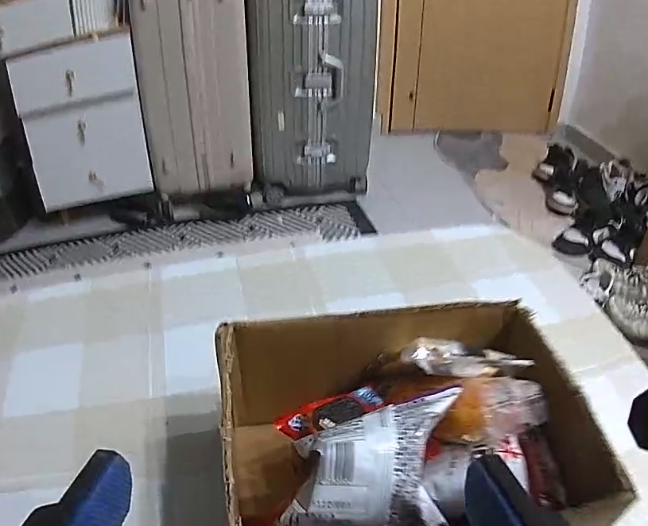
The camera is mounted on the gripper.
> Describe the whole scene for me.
An open brown box holding several shiny packets sits in front of the camera, with dark blue gripper tips near the bottom edge. Behind it are a white drawer unit, two upright suitcases and a closed door. Several pairs of shoes are on the floor to the right.
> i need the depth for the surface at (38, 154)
Looks like 129.8cm.
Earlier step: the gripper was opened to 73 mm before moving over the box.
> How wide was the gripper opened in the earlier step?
73 mm
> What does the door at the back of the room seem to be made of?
It seems to be made of wood.
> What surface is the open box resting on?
It is resting on a table with a pale checked covering.
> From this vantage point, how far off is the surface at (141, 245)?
It's 139.3cm away.
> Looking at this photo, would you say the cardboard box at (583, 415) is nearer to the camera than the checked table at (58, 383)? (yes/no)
yes
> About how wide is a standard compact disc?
About 12 centimetres
